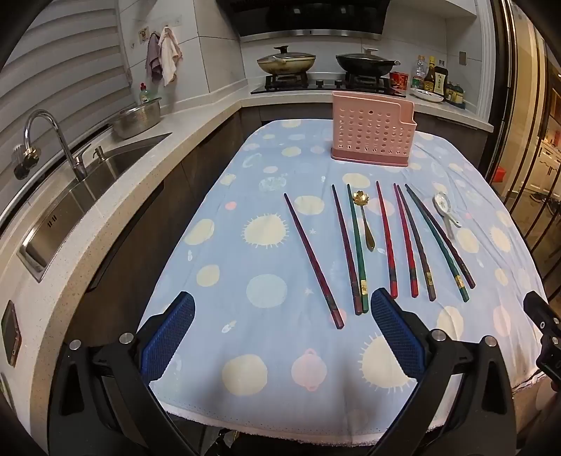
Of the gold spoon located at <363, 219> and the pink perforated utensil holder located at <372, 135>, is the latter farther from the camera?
yep

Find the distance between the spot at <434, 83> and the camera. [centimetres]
about 80.7 centimetres

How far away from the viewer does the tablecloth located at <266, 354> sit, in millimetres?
about 191 millimetres

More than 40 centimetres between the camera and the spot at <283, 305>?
nope

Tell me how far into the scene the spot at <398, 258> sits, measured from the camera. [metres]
about 0.256 metres

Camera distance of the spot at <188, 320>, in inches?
about 3.9 inches

